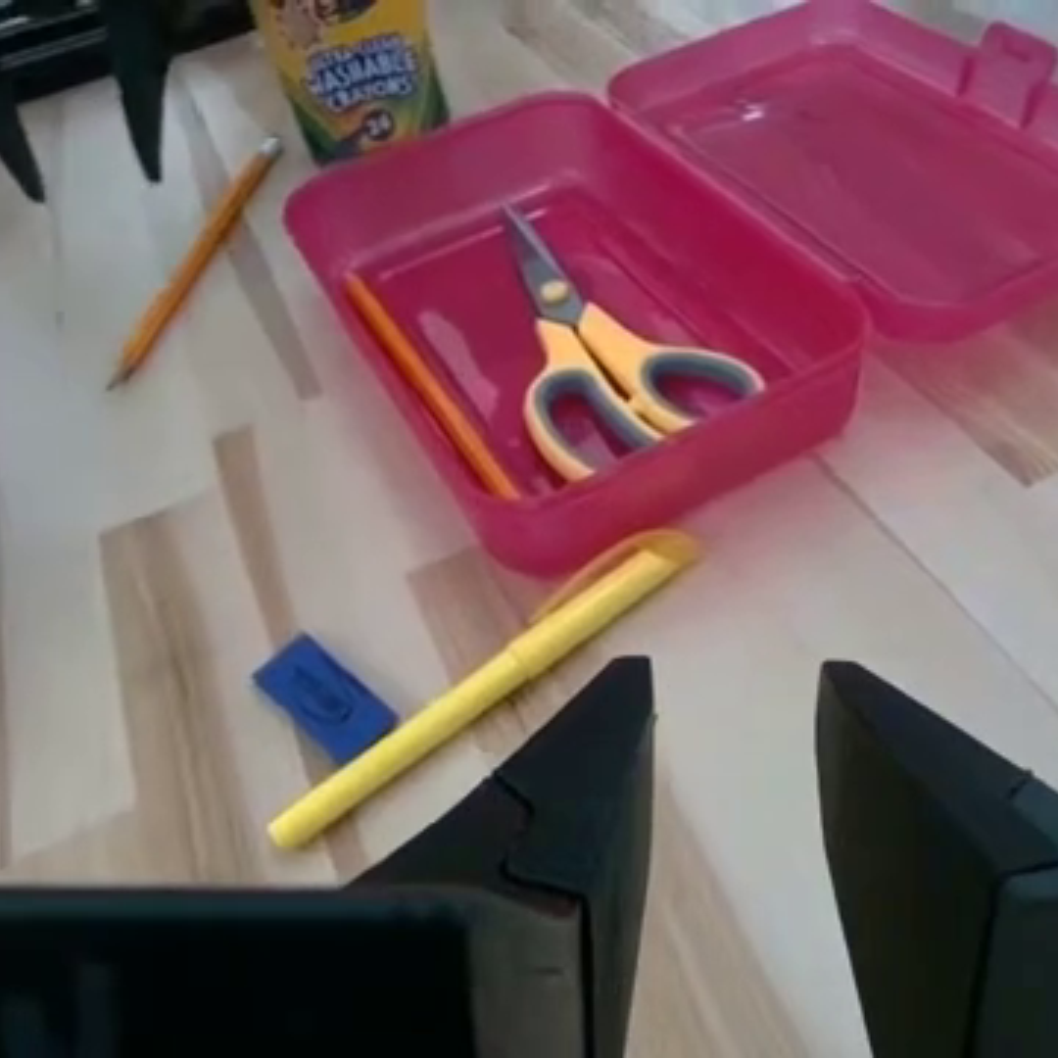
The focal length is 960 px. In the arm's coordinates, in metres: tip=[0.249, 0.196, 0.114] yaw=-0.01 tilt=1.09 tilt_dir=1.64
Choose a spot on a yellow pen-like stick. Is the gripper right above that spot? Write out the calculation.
Yellow pen-like stick: pixel (477, 692)
Where the gripper would land: (775, 1006)
Gap right in the image ≈ -0.072 m
Gap up in the image ≈ 0.077 m
Image right, in the arm's axes = (cos(yaw), sin(yaw)) = (cos(-0.01), sin(-0.01)) = (1.000, -0.010)
Image up, in the arm's axes = (-sin(yaw), cos(yaw)) = (0.010, 1.000)
Move = gap right × image right + gap up × image up = -0.072 × (1.000, -0.010) + 0.077 × (0.010, 1.000) = (-0.071, 0.078) m
New position = tip + move = (0.249, 0.196) + (-0.071, 0.078) = (0.178, 0.274) m
Length of the move = √((-0.071)² + 0.078²) = 0.105 m
Lined up (within 0.02 m)? 0.105 ≥ 0.02, so no
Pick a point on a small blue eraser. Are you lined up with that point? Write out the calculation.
Small blue eraser: pixel (321, 697)
Where the gripper would land: (775, 1006)
Gap right in the image ≈ -0.116 m
Gap up in the image ≈ 0.080 m
Image right, in the arm's axes = (cos(yaw), sin(yaw)) = (cos(-0.01), sin(-0.01)) = (1.000, -0.010)
Image up, in the arm's axes = (-sin(yaw), cos(yaw)) = (0.010, 1.000)
Move = gap right × image right + gap up × image up = -0.116 × (1.000, -0.010) + 0.080 × (0.010, 1.000) = (-0.115, 0.081) m
New position = tip + move = (0.249, 0.196) + (-0.115, 0.081) = (0.134, 0.277) m
Length of the move = √((-0.115)² + 0.081²) = 0.141 m
Lined up (within 0.02 m)? 0.141 ≥ 0.02, so no
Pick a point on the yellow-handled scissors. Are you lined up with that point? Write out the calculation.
Yellow-handled scissors: pixel (601, 348)
Where the gripper would land: (775, 1006)
Gap right in the image ≈ -0.041 m
Gap up in the image ≈ 0.210 m
Image right, in the arm's axes = (cos(yaw), sin(yaw)) = (cos(-0.01), sin(-0.01)) = (1.000, -0.010)
Image up, in the arm's axes = (-sin(yaw), cos(yaw)) = (0.010, 1.000)
Move = gap right × image right + gap up × image up = -0.041 × (1.000, -0.010) + 0.210 × (0.010, 1.000) = (-0.039, 0.210) m
New position = tip + move = (0.249, 0.196) + (-0.039, 0.210) = (0.210, 0.406) m
Length of the move = √((-0.039)² + 0.210²) = 0.214 m
Lined up (within 0.02 m)? 0.214 ≥ 0.02, so no
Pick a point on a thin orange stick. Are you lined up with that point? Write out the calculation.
Thin orange stick: pixel (427, 389)
Where the gripper would land: (775, 1006)
Gap right in the image ≈ -0.103 m
Gap up in the image ≈ 0.202 m
Image right, in the arm's axes = (cos(yaw), sin(yaw)) = (cos(-0.01), sin(-0.01)) = (1.000, -0.010)
Image up, in the arm's axes = (-sin(yaw), cos(yaw)) = (0.010, 1.000)
Move = gap right × image right + gap up × image up = -0.103 × (1.000, -0.010) + 0.202 × (0.010, 1.000) = (-0.101, 0.203) m
New position = tip + move = (0.249, 0.196) + (-0.101, 0.203) = (0.148, 0.399) m
Length of the move = √((-0.101)² + 0.203²) = 0.227 m
Lined up (within 0.02 m)? 0.227 ≥ 0.02, so no
